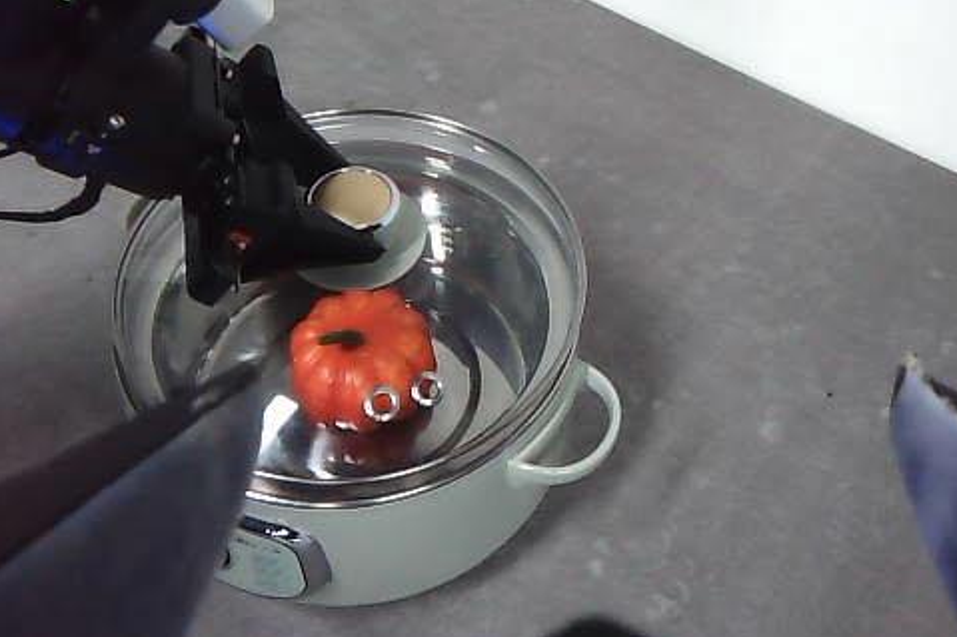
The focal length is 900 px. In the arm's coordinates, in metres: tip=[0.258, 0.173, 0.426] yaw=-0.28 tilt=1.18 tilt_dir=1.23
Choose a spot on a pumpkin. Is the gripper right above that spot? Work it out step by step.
Pumpkin: at (360, 356)
Where the gripper would land: below the picture
Gap right in the picture: about -0.071 m
Gap up in the picture: about 0.216 m
Picture right, in the arm's axes = (cos(yaw), sin(yaw)) = (cos(-0.28), sin(-0.28)) = (0.961, -0.276)
Picture up, in the arm's axes = (-sin(yaw), cos(yaw)) = (0.276, 0.961)
Move = gap right * picture right + gap up * picture up = -0.071 * (0.961, -0.276) + 0.216 * (0.276, 0.961) = (-0.009, 0.227) m
Target = tip + move = (0.258, 0.173) + (-0.009, 0.227) = (0.249, 0.400) m
Length of the move = sqrt((-0.009)^2 + 0.227^2) = 0.227 m
Lined up (within 0.02 m)? 0.227 >= 0.02, so no
